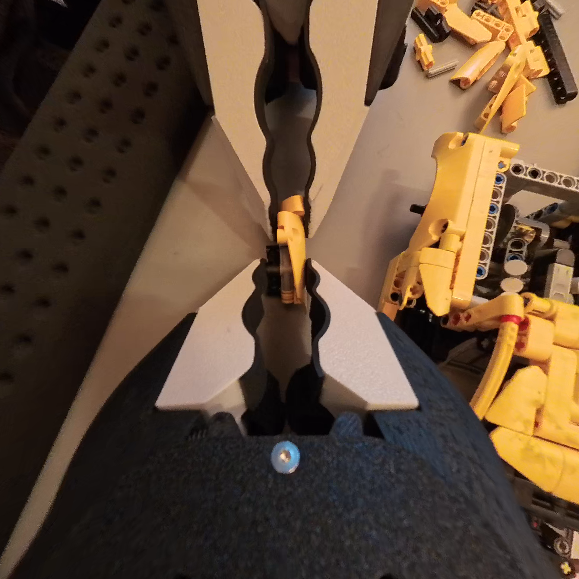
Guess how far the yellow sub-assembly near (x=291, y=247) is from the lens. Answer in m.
0.13 m
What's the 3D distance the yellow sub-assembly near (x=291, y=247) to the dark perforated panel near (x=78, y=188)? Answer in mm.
140 mm
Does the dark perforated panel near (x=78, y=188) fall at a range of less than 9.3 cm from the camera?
no
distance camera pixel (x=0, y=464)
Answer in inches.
5 in
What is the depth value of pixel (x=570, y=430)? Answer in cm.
8 cm
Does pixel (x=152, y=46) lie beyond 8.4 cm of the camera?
yes
